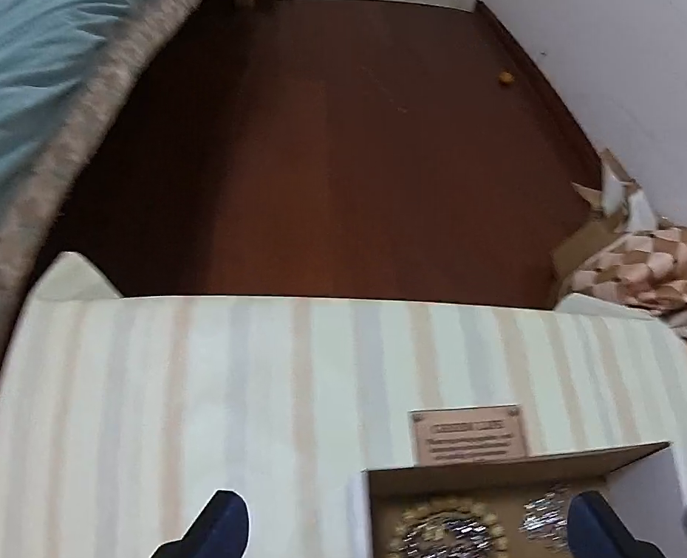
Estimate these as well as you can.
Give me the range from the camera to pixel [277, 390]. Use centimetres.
27.2 cm
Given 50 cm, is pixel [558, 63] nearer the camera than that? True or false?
False
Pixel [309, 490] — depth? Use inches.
9.3 in
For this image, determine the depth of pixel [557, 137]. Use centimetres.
128.9 cm
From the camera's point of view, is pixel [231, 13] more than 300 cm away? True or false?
False
